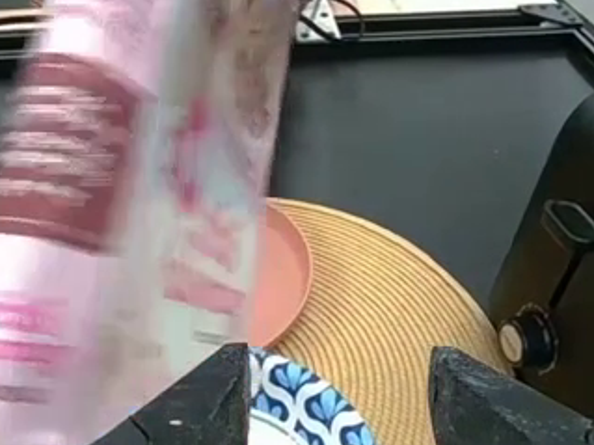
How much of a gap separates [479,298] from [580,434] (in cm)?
38.9

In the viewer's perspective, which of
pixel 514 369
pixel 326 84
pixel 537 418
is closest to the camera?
pixel 537 418

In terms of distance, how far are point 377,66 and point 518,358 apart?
44.8 centimetres

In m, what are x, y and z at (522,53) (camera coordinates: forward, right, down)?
(0.753, 0.274, -0.205)

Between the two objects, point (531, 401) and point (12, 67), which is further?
point (12, 67)

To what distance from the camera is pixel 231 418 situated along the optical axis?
0.087 meters

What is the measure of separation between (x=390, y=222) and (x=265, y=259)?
0.376ft

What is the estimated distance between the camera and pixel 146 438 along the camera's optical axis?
0.068 metres

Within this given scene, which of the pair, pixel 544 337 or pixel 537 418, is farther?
pixel 544 337

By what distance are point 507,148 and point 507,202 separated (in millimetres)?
85

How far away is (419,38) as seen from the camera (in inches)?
29.23

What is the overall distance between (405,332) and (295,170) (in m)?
0.205

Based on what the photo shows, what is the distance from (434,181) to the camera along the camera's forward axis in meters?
0.553

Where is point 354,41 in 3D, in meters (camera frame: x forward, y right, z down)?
(0.735, 0.068, -0.214)

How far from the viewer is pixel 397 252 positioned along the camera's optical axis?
47.8 centimetres

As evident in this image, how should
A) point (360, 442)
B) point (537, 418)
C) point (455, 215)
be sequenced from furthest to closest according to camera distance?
point (455, 215) → point (360, 442) → point (537, 418)

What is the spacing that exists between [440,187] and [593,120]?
0.239 metres

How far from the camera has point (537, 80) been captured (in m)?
0.700

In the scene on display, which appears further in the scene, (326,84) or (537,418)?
(326,84)

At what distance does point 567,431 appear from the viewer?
7.1 centimetres

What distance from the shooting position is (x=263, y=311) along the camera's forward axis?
421 millimetres

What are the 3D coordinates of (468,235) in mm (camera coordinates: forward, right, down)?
(496, 140, 11)

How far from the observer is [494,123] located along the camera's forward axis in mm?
629
